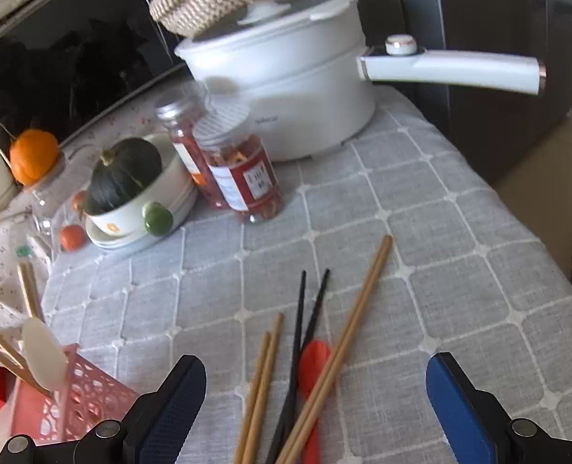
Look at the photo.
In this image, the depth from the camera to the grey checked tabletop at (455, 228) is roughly 28.6 cm.
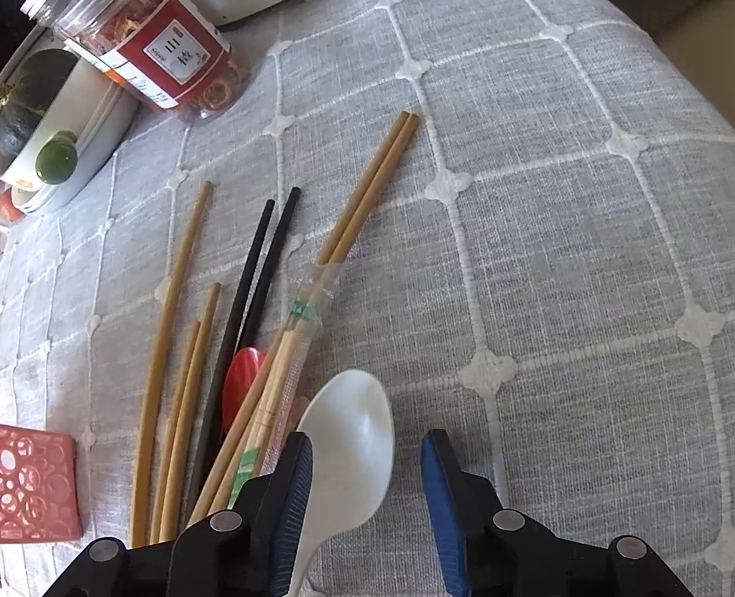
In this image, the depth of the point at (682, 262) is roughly 10.5 cm.
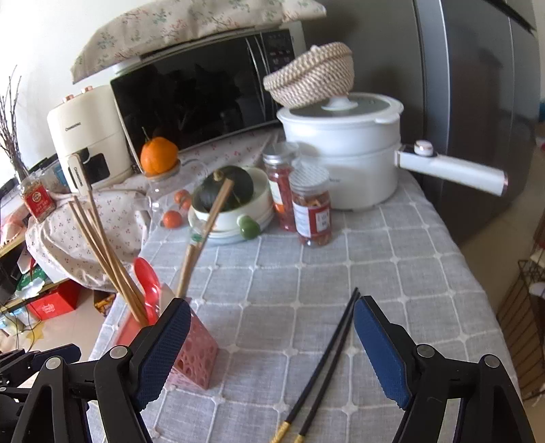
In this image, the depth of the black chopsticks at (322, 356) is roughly 25.7 cm.
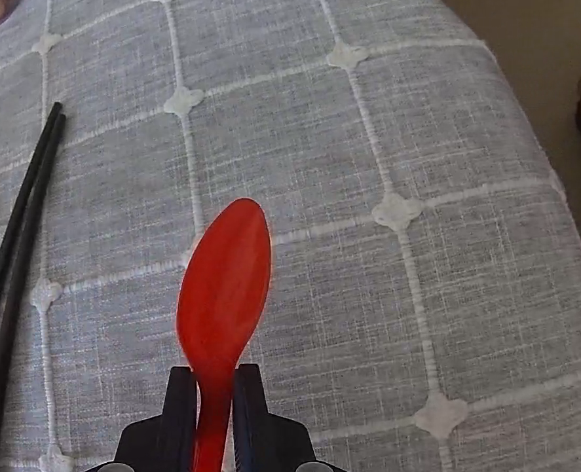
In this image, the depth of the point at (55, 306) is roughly 17.9 cm.
